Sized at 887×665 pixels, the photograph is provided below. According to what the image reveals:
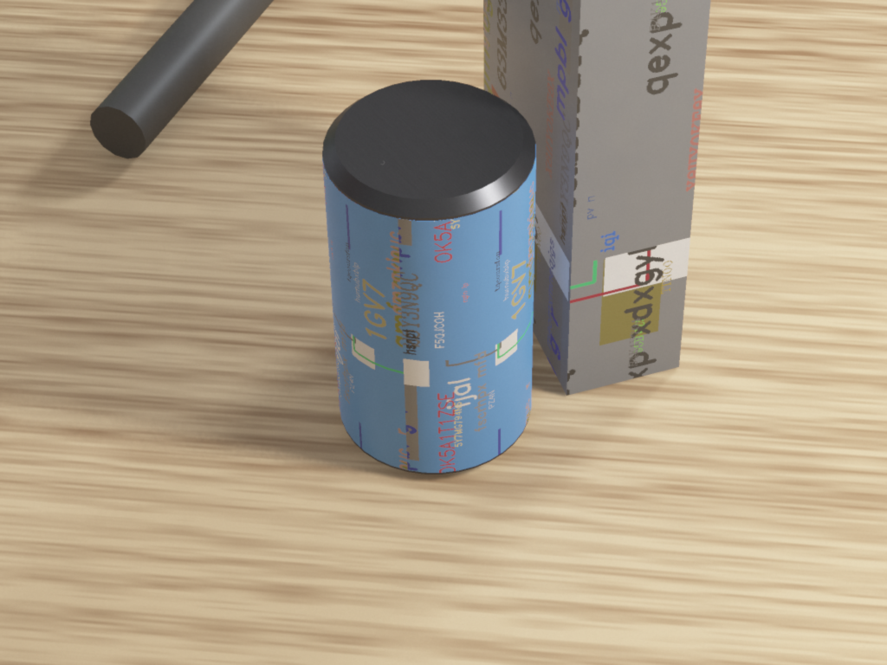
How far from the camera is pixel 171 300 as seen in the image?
0.802 metres

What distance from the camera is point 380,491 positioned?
0.734m

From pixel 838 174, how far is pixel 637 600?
8.92 inches

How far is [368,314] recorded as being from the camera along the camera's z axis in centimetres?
69.1

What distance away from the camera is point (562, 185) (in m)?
0.709

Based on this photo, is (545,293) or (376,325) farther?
(545,293)

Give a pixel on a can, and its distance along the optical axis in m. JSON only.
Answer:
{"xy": [431, 273], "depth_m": 0.670}

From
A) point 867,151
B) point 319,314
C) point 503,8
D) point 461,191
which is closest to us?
point 461,191

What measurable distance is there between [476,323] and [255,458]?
10.4cm

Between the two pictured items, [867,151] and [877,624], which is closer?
[877,624]

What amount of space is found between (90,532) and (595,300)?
0.184 meters

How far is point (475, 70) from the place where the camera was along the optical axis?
897 millimetres

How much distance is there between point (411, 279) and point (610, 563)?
118 mm

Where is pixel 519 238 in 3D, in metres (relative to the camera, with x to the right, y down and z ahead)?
(0.023, -0.029, 0.680)

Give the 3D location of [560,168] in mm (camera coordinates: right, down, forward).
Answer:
(37, -53, 707)

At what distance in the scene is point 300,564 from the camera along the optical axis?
2.336 ft

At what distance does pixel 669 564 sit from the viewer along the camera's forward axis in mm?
710

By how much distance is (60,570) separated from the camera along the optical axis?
712 mm
